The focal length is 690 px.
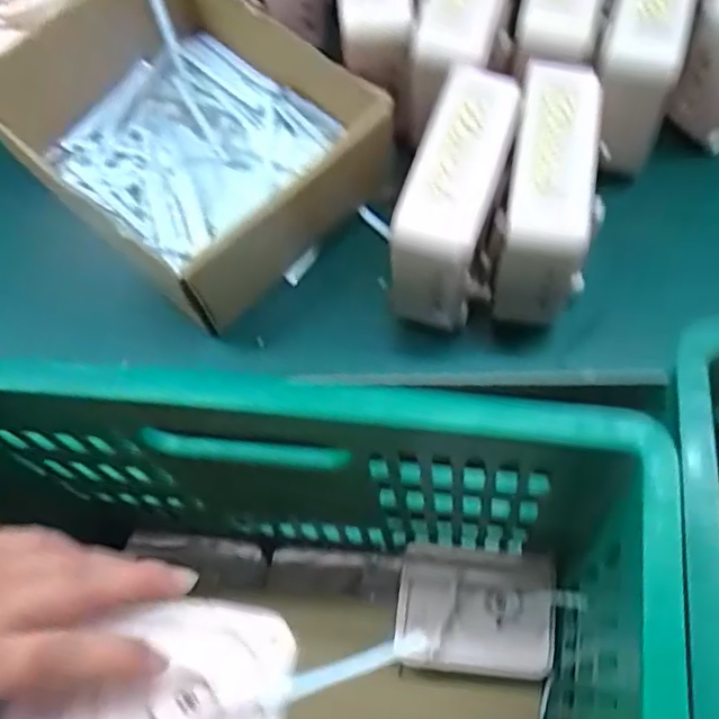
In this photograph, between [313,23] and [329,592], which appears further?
[329,592]

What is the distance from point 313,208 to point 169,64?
19.0 centimetres

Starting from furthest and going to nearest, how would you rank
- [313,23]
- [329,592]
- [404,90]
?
[329,592] → [313,23] → [404,90]

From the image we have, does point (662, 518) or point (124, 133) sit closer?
point (662, 518)

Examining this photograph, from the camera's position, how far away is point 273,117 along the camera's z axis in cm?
53.1

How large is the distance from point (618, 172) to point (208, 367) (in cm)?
31.5

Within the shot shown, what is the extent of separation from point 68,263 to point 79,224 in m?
0.028

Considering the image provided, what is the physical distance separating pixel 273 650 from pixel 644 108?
385 millimetres

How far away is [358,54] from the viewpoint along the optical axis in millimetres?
453

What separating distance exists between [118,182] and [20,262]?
0.090 m

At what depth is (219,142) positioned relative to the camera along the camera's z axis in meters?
0.528

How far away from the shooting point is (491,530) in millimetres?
531

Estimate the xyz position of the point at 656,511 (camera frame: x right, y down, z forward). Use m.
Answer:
(0.156, 0.080, 0.338)

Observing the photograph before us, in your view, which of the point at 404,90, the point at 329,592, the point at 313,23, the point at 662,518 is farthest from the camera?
the point at 329,592

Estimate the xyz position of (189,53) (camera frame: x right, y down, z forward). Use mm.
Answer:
(-119, -218, 561)

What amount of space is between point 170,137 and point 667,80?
330 mm

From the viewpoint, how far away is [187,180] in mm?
498

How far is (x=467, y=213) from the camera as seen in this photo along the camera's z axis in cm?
37.4

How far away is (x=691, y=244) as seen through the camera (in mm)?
578

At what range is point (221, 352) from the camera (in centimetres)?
49.6

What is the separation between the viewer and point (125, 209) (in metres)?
0.502

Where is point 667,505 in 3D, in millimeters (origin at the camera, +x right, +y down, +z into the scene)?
(163, 78, 340)
